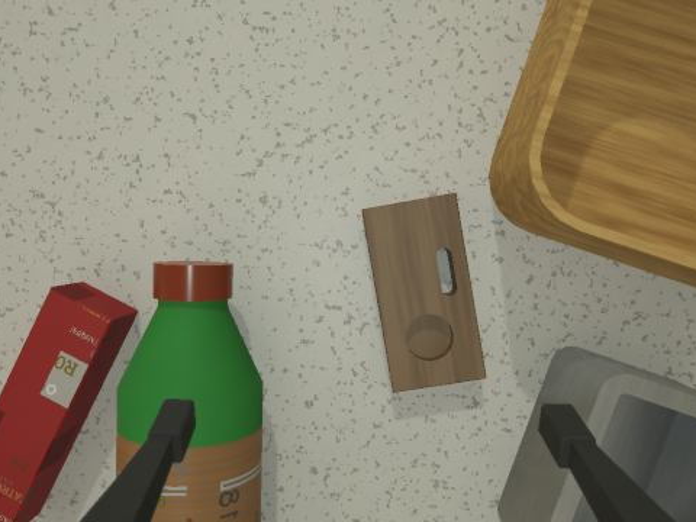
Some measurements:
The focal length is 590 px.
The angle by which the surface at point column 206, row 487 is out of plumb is 63°.
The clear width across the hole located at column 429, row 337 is 1.9 cm.
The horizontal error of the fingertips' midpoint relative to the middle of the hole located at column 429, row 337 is 2.7 cm.
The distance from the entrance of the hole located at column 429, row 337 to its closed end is 0.6 cm.
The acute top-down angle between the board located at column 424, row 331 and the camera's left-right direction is 80°.
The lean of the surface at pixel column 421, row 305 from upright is 90°.
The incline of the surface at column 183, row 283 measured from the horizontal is 2°.
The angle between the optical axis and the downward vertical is 3°.
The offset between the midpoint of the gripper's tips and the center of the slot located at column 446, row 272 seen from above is 4.8 cm.
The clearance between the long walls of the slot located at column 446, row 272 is 0.6 cm.
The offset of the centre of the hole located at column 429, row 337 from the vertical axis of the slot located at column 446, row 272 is 2.7 cm.
